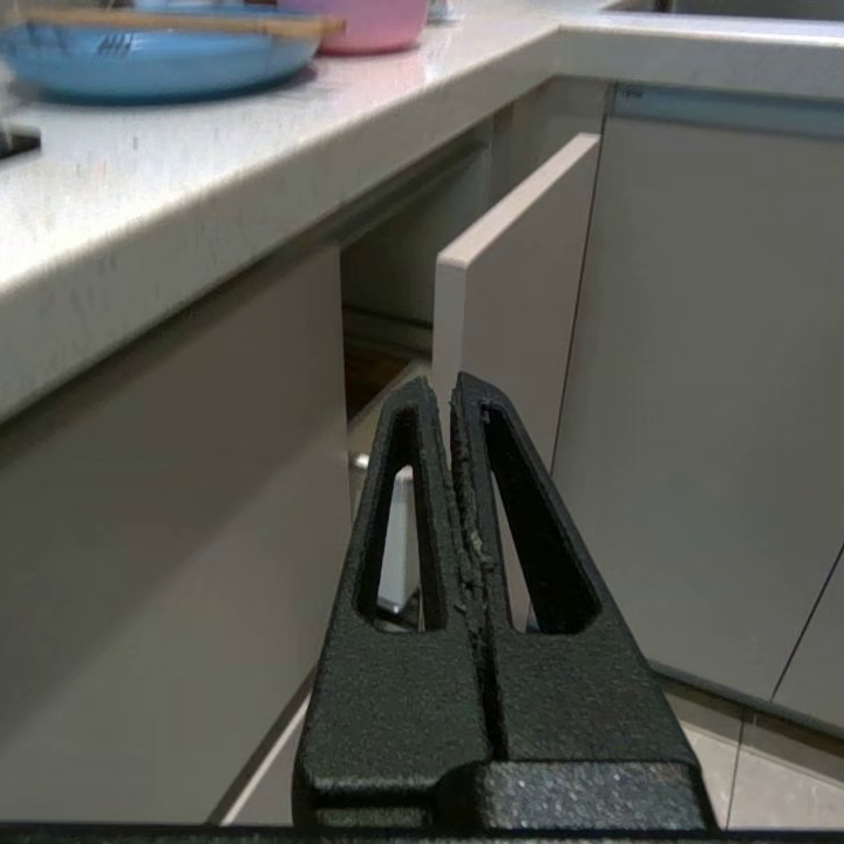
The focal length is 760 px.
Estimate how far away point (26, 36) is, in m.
0.469
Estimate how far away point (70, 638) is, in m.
0.333
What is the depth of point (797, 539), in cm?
81.4
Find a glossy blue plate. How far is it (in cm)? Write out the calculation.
Location: (86, 62)
Edge pixels: (3, 58), (295, 73)
Apparent size = √((295 - 3)² + (73 - 58)²) = 292 px
Actual size ≈ 16.0 cm
Distance = focal length × actual size / apparent size = 760 × 16.0 / 292 = 41.6 cm
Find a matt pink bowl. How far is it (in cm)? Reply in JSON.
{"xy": [362, 36], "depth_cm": 52.5}
